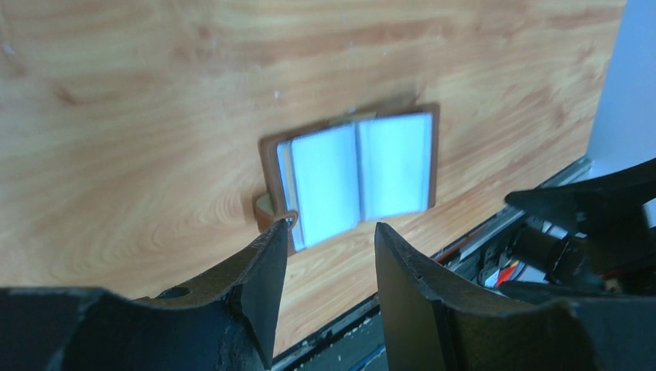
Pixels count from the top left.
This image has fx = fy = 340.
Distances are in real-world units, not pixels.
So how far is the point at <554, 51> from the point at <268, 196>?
44.4cm
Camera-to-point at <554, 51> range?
44.9cm
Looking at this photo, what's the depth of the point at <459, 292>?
7.5cm
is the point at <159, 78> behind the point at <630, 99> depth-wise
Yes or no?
no
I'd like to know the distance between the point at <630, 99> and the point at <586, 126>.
9.1cm
